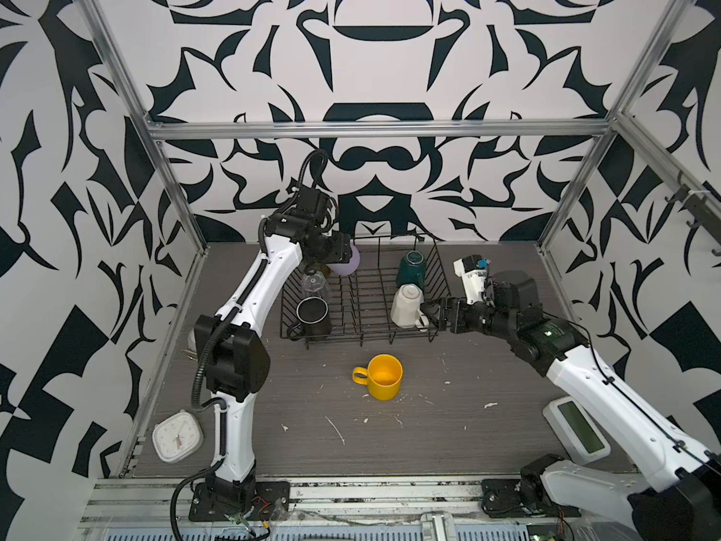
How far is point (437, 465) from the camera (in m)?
0.805
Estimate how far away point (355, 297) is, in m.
1.061
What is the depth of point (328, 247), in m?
0.789
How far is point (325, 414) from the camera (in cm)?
86.9
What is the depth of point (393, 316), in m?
0.997
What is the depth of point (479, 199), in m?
1.143
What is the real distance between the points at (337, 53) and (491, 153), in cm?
49.3
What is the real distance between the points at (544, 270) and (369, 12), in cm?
90.9
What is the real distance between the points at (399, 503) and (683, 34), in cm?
114.1
